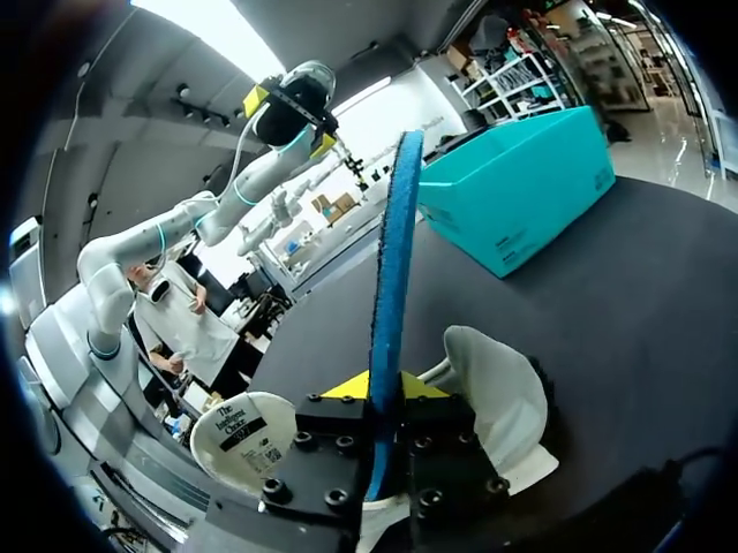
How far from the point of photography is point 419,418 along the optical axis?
71 millimetres

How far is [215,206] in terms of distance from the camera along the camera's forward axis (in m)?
0.542

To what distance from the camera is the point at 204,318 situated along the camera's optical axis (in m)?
1.043

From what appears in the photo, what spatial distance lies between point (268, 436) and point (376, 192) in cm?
194.1

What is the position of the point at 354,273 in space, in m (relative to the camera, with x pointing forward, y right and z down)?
(0.727, -0.098, -0.030)

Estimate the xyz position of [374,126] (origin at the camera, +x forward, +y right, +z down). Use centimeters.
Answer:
(397.2, -24.8, -303.5)

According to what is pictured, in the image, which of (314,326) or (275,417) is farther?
(314,326)

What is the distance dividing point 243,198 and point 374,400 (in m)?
0.616

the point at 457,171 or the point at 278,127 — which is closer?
the point at 278,127

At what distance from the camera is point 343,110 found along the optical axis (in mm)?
3718

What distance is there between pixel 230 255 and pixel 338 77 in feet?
14.718

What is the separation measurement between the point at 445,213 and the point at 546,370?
269 mm

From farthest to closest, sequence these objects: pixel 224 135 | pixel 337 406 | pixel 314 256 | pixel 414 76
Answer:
pixel 414 76
pixel 224 135
pixel 314 256
pixel 337 406

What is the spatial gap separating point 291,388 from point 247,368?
998mm

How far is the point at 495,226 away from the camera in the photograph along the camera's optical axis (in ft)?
0.855

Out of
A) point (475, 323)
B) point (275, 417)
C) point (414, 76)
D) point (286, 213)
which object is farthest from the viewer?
point (414, 76)

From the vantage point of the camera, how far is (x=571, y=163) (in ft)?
0.757

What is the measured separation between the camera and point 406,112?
152.50 inches

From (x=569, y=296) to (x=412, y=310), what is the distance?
233mm

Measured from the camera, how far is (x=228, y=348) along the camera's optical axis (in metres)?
1.084

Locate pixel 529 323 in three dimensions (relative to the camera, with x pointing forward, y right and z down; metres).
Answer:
(0.214, 0.145, 0.040)

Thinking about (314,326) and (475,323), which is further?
(314,326)

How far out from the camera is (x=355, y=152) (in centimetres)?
416.0
